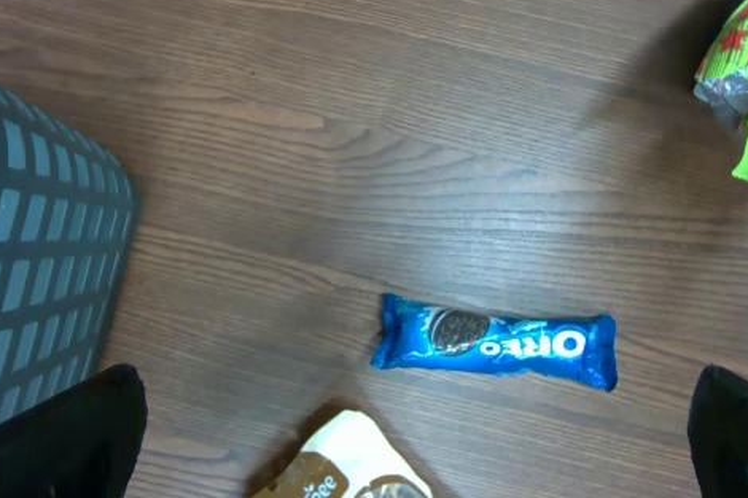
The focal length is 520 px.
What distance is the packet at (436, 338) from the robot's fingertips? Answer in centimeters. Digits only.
30.7
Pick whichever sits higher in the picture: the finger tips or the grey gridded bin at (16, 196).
the grey gridded bin at (16, 196)
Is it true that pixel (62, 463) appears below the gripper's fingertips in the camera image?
yes
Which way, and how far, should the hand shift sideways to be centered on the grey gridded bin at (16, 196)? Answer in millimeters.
left by 183
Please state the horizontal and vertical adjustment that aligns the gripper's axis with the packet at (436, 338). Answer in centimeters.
right by 2.0 / down by 18.8
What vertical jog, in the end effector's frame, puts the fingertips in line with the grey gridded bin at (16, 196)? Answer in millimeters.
down by 26
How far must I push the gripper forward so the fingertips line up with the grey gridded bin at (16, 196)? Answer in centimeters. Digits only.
14.6
